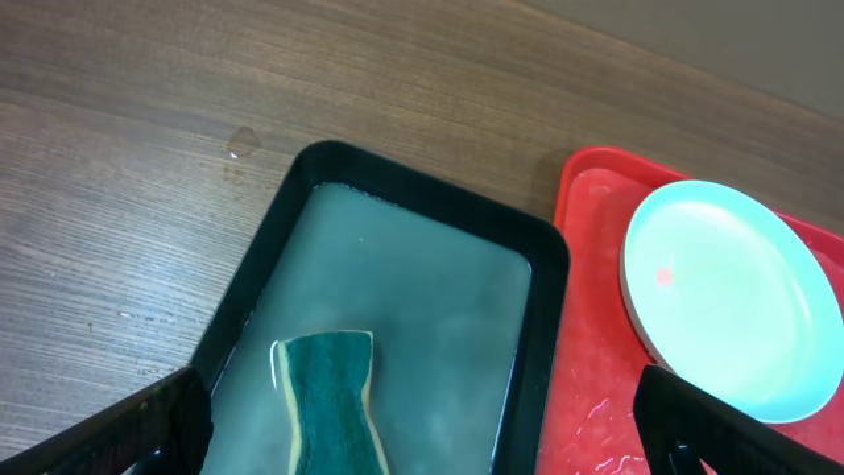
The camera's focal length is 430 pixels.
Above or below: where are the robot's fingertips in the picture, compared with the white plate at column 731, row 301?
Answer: below
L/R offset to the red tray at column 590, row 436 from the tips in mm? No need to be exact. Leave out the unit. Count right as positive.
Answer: 109
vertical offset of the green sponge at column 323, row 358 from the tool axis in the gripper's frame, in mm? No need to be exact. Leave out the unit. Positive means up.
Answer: -89
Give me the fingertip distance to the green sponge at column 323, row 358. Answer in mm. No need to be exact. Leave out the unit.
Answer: 151
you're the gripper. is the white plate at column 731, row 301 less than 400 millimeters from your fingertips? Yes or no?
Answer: yes
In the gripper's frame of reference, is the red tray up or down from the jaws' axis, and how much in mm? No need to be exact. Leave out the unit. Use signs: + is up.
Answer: -164
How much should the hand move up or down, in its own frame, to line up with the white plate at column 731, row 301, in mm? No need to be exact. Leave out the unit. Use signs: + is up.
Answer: -121
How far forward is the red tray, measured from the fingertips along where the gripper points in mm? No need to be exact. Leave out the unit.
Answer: 121
